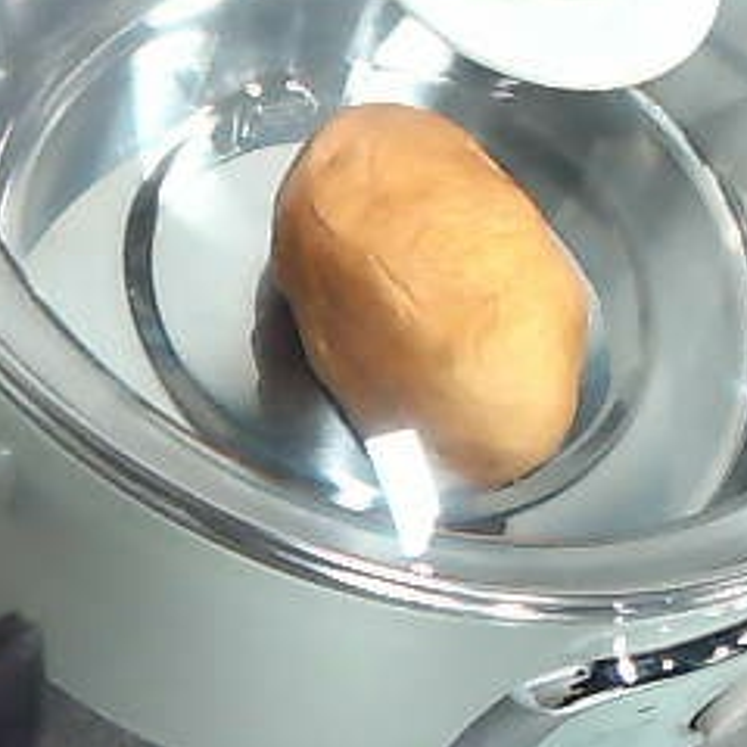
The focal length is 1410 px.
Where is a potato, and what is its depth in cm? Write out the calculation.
Position in the image: (427, 275)
Opposite edges: (311, 137), (550, 456)
Apparent size = sqrt((550 - 311)^2 + (456 - 137)^2) = 399 px
Actual size: about 8.7 cm
Distance from the camera = focal length * actual size / apparent size = 1410 * 8.7 / 399 = 30.7 cm
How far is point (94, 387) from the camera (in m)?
0.222
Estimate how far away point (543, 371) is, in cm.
30.1
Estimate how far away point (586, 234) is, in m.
0.401
